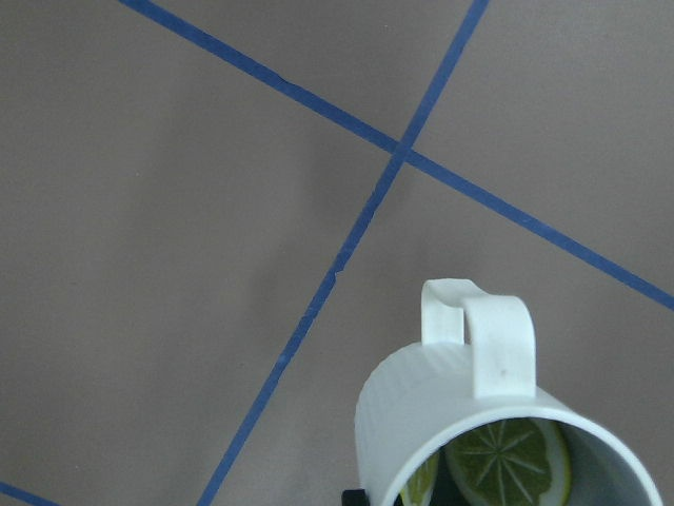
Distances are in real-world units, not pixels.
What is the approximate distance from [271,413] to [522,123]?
11.58 inches

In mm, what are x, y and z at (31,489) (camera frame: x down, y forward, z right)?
(194, 403, -254)

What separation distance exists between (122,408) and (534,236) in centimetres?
34.9

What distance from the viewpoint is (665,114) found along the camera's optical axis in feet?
1.163

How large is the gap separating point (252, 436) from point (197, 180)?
210mm

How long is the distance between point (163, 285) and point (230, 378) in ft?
0.296

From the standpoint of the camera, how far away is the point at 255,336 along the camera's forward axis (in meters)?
0.381

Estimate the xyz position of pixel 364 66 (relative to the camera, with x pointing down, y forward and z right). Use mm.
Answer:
(-130, 338, 19)

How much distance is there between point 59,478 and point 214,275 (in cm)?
21.9

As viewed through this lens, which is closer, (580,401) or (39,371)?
(39,371)

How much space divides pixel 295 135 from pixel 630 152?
0.807ft

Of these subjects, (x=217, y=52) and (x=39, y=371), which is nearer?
(x=217, y=52)

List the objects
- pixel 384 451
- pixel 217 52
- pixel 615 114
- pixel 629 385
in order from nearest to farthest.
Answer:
pixel 384 451, pixel 217 52, pixel 615 114, pixel 629 385

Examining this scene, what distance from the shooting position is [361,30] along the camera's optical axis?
0.332 metres

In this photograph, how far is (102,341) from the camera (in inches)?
14.80

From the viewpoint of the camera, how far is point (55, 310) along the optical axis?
1.209ft

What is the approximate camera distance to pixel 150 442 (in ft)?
1.305

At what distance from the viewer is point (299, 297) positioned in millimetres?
375

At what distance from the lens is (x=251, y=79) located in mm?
337

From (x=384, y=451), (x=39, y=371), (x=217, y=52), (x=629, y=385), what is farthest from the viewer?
(x=629, y=385)

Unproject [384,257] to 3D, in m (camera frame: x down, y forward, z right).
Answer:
(0.001, 0.371, 0.036)

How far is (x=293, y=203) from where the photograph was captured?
0.358 m

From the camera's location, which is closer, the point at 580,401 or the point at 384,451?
the point at 384,451
